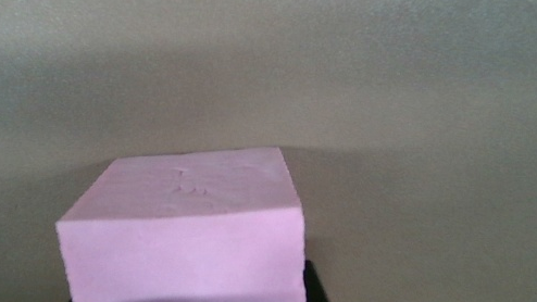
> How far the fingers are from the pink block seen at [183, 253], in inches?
about 2.4 in
